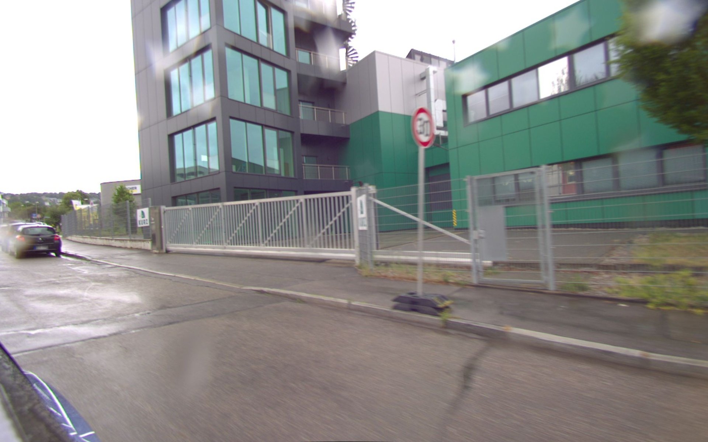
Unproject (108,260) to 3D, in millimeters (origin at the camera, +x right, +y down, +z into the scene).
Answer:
(-10083, 1667, 15476)

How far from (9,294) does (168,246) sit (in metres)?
9.21

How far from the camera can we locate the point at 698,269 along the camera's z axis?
5.80m

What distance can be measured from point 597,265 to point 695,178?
696 centimetres

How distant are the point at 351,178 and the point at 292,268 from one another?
1813 cm

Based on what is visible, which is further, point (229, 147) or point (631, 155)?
point (229, 147)

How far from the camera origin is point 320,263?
11787 millimetres

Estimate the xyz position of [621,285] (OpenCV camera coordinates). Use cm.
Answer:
(461, 108, 621)

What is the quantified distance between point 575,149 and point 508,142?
2.80 meters

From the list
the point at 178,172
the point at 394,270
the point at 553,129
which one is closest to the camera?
the point at 394,270

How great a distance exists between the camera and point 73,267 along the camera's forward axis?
13.9 m

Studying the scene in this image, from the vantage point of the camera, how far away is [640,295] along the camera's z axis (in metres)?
5.62

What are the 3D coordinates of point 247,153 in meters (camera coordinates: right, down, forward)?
(-6.15, -3.91, 22.38)

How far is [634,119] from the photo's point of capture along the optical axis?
12.3m

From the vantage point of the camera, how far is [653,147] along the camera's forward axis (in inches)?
472

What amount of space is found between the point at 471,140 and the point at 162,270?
14211mm

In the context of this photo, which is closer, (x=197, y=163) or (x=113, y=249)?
(x=113, y=249)

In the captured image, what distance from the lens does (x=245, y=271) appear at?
10808 mm

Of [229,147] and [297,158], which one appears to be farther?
[297,158]

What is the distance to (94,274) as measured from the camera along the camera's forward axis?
11.6m

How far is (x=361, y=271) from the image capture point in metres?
9.74

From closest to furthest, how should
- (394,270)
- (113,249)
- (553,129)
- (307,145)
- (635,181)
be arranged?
1. (394,270)
2. (635,181)
3. (553,129)
4. (113,249)
5. (307,145)

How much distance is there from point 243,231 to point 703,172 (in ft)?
49.4
